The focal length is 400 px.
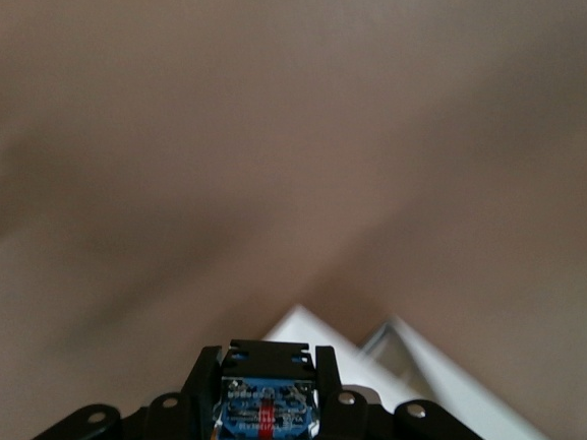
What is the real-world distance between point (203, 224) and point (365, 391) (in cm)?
25.5

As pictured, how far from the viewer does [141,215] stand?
402mm

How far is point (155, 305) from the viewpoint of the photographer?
430 millimetres

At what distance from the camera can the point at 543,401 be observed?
19.44 inches

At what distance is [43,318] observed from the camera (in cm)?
42.8

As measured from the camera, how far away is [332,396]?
118mm

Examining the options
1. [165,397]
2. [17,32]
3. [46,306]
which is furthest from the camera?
[46,306]

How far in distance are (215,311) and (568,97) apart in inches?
16.84

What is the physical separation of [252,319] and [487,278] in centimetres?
26.9

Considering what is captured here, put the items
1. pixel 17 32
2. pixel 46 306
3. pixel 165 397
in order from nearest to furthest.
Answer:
1. pixel 165 397
2. pixel 17 32
3. pixel 46 306

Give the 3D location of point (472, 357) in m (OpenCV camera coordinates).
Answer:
(0.215, 0.165, 0.469)

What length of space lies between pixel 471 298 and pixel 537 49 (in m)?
0.27

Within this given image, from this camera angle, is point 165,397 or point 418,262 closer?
point 165,397

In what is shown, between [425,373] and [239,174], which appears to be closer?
[239,174]

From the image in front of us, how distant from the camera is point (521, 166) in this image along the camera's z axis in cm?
40.8

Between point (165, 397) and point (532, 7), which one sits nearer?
point (165, 397)

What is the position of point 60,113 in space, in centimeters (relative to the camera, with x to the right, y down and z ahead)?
(-22.2, -10.2, 37.2)

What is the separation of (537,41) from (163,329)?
1.590 feet

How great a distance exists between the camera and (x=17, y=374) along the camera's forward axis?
1.462 feet

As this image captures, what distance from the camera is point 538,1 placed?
1.197ft

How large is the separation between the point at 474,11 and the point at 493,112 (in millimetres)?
96

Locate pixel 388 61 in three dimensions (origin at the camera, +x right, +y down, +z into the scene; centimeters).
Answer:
(9.0, -15.1, 37.3)

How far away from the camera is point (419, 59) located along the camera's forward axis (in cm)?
37.4
